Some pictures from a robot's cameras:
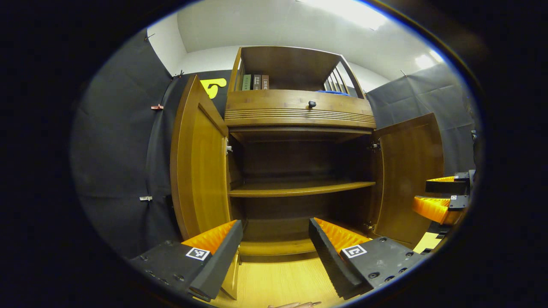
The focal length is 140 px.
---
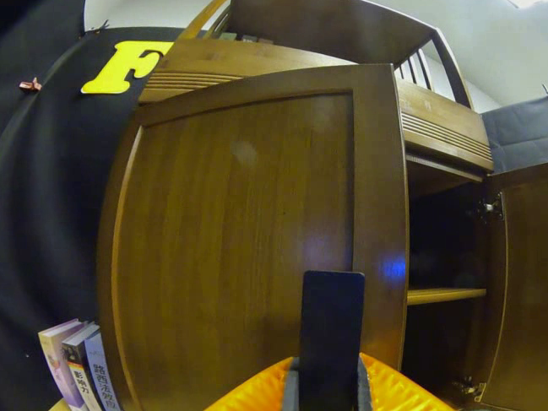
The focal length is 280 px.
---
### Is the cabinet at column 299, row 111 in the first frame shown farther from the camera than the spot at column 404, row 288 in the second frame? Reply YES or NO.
YES

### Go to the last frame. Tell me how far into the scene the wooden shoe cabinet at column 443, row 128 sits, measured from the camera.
roughly 14.6 inches

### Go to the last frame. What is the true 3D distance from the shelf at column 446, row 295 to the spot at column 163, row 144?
roughly 17.6 inches

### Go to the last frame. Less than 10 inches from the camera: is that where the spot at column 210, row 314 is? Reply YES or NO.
YES

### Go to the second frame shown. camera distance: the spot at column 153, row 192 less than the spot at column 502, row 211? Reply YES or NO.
YES

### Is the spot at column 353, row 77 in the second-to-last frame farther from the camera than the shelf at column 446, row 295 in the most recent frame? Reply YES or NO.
YES

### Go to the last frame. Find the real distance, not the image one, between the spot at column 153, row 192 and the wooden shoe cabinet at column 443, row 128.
roughly 17.0 inches

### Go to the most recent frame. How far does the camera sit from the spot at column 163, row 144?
roughly 9.7 inches

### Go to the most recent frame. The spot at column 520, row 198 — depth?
roughly 12.4 inches

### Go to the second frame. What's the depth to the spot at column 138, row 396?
roughly 7.9 inches

